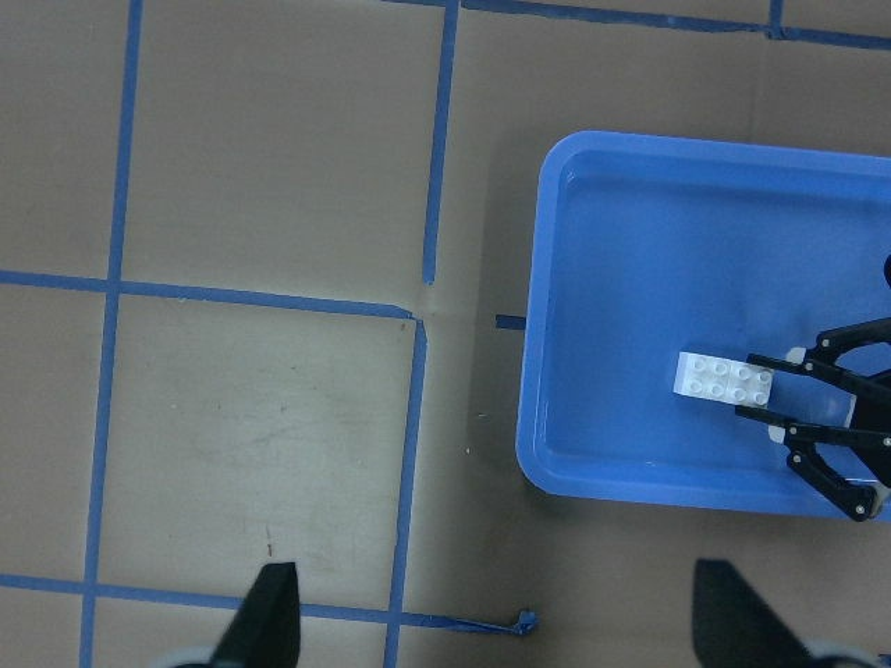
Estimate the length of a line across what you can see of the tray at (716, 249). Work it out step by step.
Real size: about 26.4 cm
Opposite edges: (691, 505), (724, 143)
Apparent size = sqrt((724 - 691)^2 + (505 - 143)^2) = 364 px
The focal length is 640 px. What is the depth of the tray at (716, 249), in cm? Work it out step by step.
Distance from the camera = focal length * real size / apparent size = 640 * 26.4 / 364 = 46.4 cm
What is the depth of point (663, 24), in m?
0.493
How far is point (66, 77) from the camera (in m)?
0.498
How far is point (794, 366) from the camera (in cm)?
45.8
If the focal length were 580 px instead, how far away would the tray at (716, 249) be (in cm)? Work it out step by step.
Distance from the camera = focal length * real size / apparent size = 580 * 26.4 / 364 = 42.1 cm
